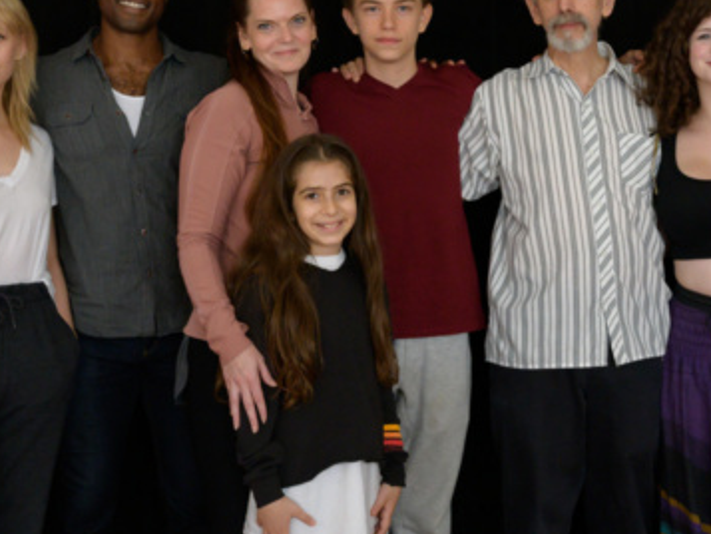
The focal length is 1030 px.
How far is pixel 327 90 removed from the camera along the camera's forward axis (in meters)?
2.44

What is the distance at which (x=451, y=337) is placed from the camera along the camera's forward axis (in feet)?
7.85

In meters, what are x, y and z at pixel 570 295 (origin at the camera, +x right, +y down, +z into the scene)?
(0.48, 0.06, 2.25)

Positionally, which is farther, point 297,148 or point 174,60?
point 174,60

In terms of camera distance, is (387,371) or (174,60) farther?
(174,60)

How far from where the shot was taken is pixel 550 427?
90.3 inches

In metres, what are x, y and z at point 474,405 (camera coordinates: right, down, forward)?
(0.33, 0.38, 2.84)

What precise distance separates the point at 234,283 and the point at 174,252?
0.43 metres

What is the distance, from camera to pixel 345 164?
2055mm

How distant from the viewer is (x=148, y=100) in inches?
95.6

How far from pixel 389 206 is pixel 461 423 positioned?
538 mm

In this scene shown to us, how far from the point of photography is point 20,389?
2241 millimetres

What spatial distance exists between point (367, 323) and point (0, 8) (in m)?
1.05

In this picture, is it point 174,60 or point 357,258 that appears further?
point 174,60

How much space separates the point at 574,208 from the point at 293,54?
71 cm

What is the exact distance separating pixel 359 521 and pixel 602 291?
2.42 feet

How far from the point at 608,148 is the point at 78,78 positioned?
124cm

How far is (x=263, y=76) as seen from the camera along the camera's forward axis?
2.26 metres

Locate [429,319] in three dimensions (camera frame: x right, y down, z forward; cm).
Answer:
(17, 12, 237)

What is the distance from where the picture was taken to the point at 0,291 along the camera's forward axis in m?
2.24

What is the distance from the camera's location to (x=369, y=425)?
6.56 feet
